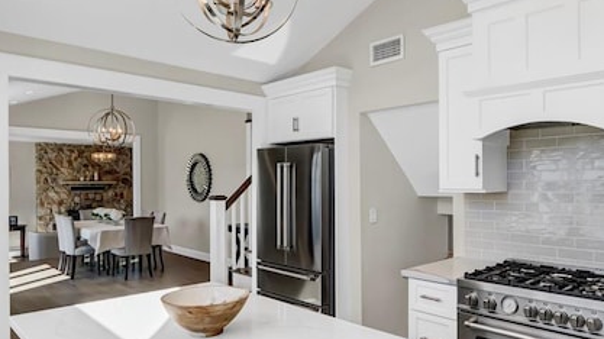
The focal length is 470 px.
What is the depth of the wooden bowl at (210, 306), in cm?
165.3
